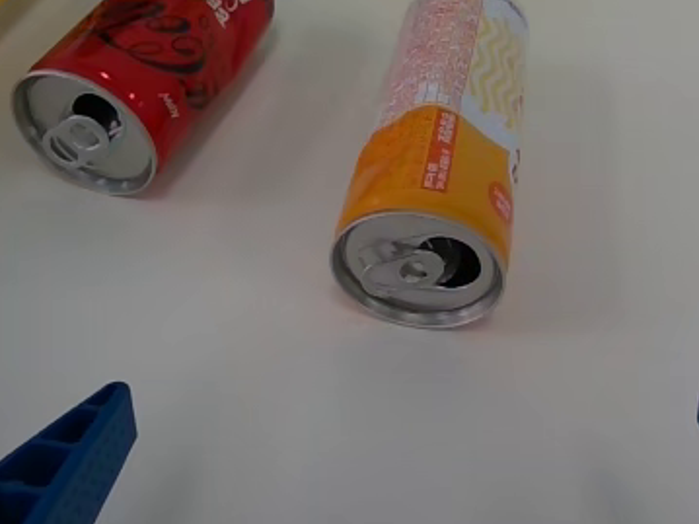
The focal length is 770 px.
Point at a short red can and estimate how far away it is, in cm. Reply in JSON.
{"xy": [113, 102], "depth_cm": 24.1}
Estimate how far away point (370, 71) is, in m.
0.34
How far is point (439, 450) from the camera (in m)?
0.22
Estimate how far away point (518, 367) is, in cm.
23.7
